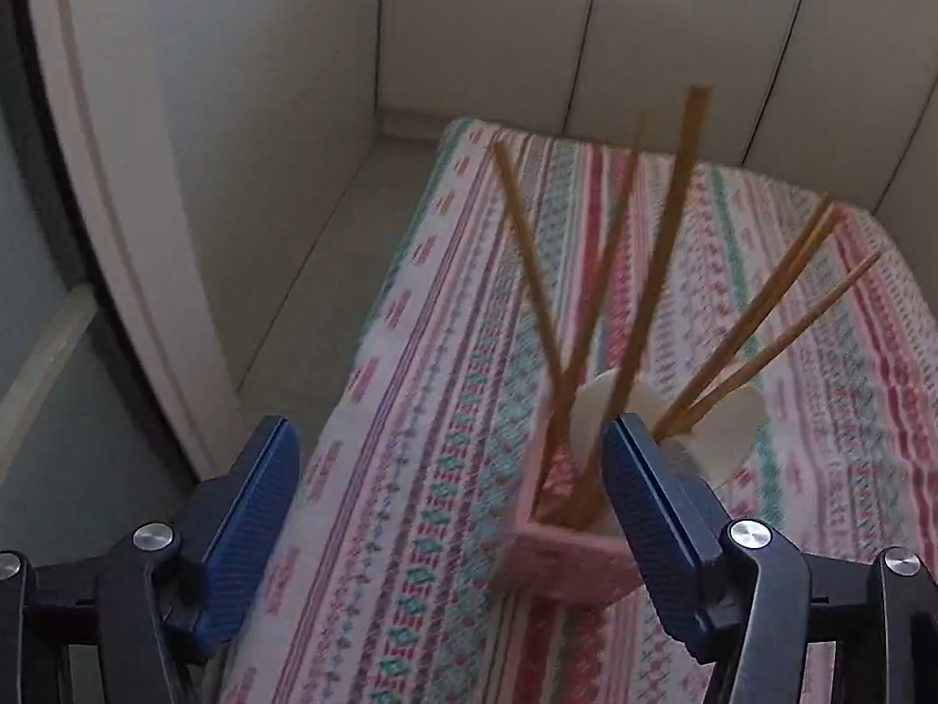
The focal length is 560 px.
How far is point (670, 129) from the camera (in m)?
1.090
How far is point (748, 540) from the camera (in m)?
0.069
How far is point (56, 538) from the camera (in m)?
0.213
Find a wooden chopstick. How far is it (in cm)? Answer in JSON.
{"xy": [593, 302], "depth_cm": 22.5}
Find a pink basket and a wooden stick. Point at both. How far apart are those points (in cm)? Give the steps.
Pink basket: pixel (548, 562), depth ≈ 22.6 cm
Wooden stick: pixel (502, 154), depth ≈ 22.9 cm
Offset across the image ≈ 17.9 cm
Depth offset = 22.9 - 22.6 = 0.3 cm
Distance = √(offset across the image² + depth offset²) = √(17.9² + 0.3²) = 17.9 cm
